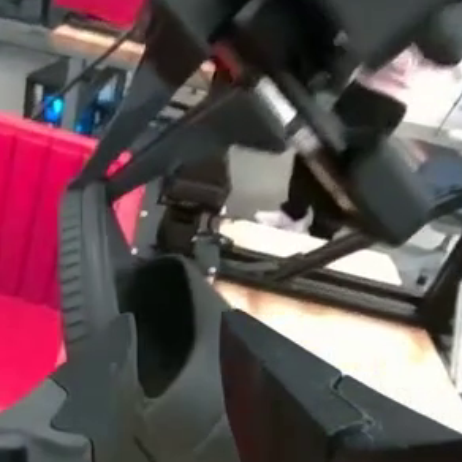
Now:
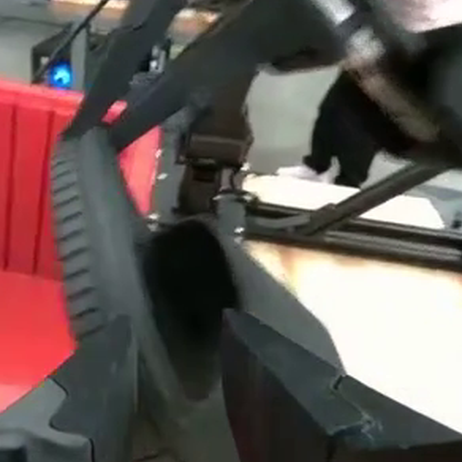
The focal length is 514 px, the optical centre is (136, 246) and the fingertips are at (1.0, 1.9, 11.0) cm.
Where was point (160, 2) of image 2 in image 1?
[154, 96]
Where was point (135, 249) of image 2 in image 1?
[115, 279]
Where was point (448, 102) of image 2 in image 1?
[362, 190]
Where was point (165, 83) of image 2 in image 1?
[155, 150]
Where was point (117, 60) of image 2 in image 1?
[120, 128]
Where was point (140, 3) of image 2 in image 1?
[138, 90]
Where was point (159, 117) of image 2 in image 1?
[148, 175]
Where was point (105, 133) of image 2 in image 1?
[103, 185]
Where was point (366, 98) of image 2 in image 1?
[312, 175]
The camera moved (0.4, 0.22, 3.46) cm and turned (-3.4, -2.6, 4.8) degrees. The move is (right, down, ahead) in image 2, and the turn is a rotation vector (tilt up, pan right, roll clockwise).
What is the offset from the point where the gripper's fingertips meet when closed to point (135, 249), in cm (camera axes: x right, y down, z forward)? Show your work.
Same point in image 1: (115, 279)
Lens distortion: too large to triangulate
Depth by eye ≈ 14.1 cm
Right of the camera = (x - centre x) * depth / focal length = (135 - 136) * 14.1 / 514 = 0.0 cm
Down from the camera = (y - centre y) * depth / focal length = (249 - 246) * 14.1 / 514 = 0.1 cm
Offset = (right, down, depth) - fingertips = (0.0, 0.1, 14.1) - (1.0, 1.9, 11.0) = (-1.0, -1.8, 3.1) cm
Would closing now pinch that exact spot? no
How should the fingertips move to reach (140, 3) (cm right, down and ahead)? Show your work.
Same point in image 1: (138, 90)
Lens distortion: small
With the camera's turn undone = (138, 90) rotated by (3.4, 2.6, -4.8) degrees = (147, 55)
Parallax in y = 55 - 3 = 52 px
Pixels from centre = 55 - 246 = -191 px
Depth = (focal length * move down - pixels from centre * move ahead) / parallax = (514 * 0.22 - (-191) * 3.46) / 52 = (113.08 - (-660.86)) / 52 = 773.94 / 52 = 14.9 cm
Right of the camera = (x - centre x) * depth / focal length = (140 - 136) * 14.9 / 514 = 0.1 cm
Down from the camera = (y - centre y) * depth / focal length = (3 - 246) * 14.9 / 514 = -7.0 cm
Offset = (right, down, depth) - fingertips = (0.1, -7.0, 14.9) - (1.0, 1.9, 11.0) = (-0.9, -8.9, 3.9) cm
Would closing now pinch that exact spot? no
